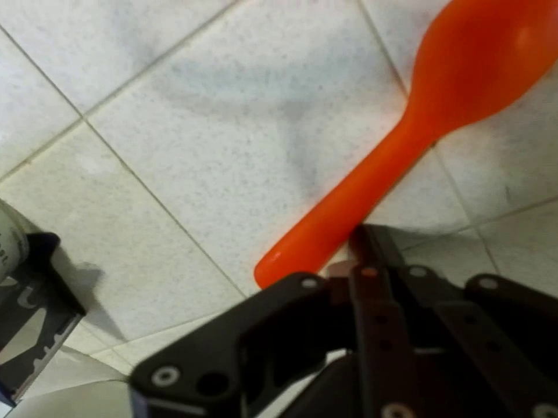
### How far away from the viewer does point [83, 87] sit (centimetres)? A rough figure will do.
16cm.

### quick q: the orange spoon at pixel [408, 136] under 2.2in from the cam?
No.

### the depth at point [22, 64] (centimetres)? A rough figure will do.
16cm.

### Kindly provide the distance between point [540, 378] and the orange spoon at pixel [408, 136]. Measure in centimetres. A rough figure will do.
8cm.

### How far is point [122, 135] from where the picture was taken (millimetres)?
167mm.

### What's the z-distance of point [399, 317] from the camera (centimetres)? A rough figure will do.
10cm.

